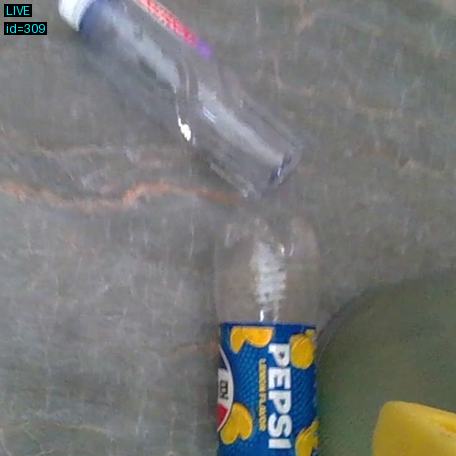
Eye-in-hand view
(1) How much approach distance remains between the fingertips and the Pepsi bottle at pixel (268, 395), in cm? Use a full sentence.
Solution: The forward distance from the fingertips along the gripper's pointing direction to the Pepsi bottle at pixel (268, 395) is 12.7 cm.
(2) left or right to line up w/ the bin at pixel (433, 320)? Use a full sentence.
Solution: With respect to the fingers, the bin at pixel (433, 320) is located on the right.
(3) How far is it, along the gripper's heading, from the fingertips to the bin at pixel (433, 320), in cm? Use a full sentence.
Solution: Looking down the gripper's axis, the fingertips are behind the bin at pixel (433, 320) by 12.8 cm.
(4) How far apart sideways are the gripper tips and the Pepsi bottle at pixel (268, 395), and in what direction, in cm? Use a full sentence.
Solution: The horizontal offset in the image from the tool tip to the Pepsi bottle at pixel (268, 395) is 5.8 cm to the right.
